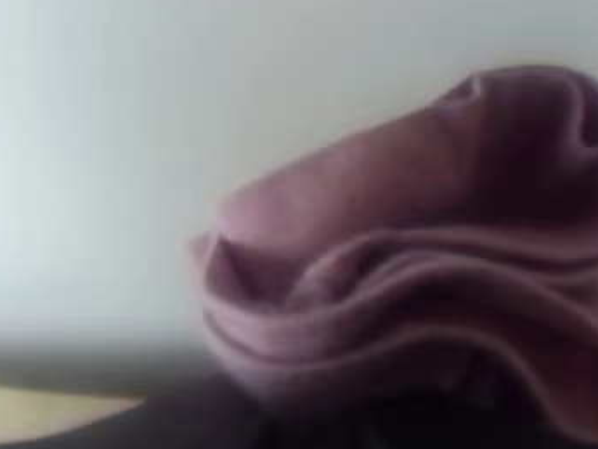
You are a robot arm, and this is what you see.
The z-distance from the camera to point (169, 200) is 0.446 meters.
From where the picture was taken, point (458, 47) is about 0.330 meters away.
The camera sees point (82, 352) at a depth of 0.605 meters.
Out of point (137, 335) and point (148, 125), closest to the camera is point (148, 125).
